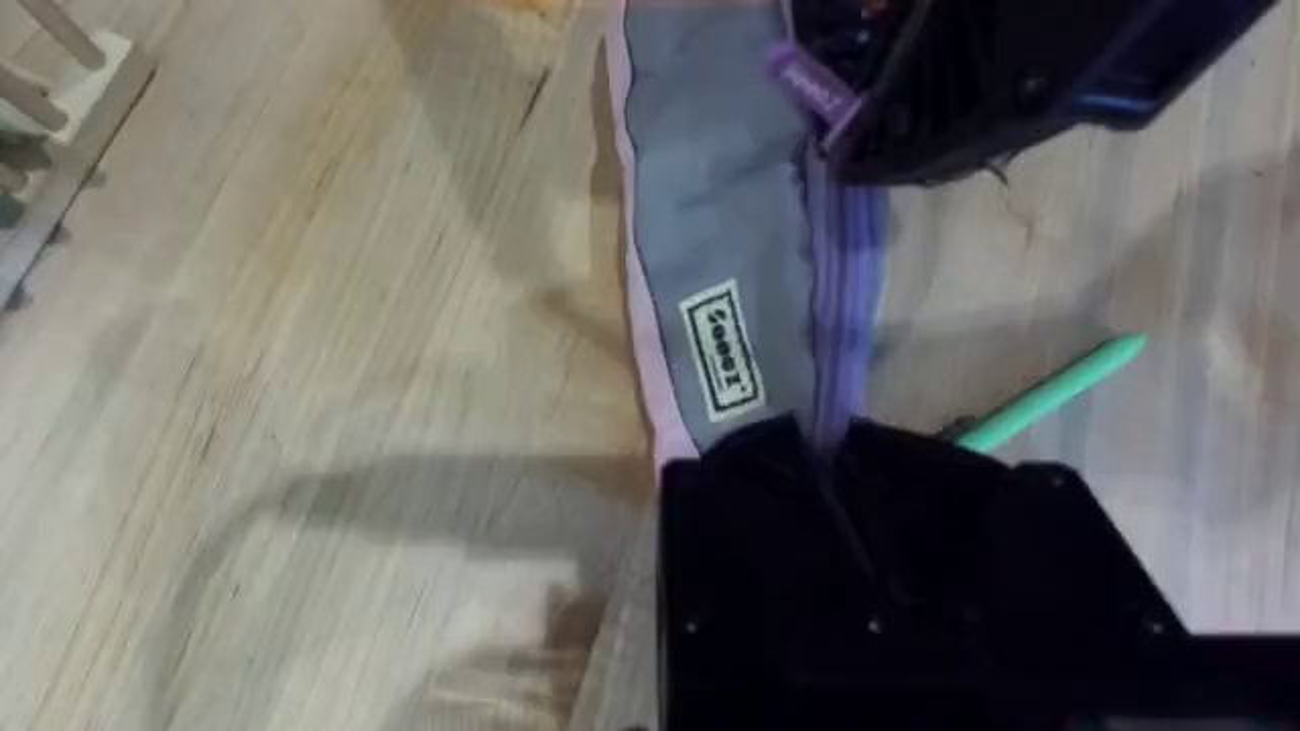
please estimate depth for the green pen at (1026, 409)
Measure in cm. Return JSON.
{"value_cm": 28.2}
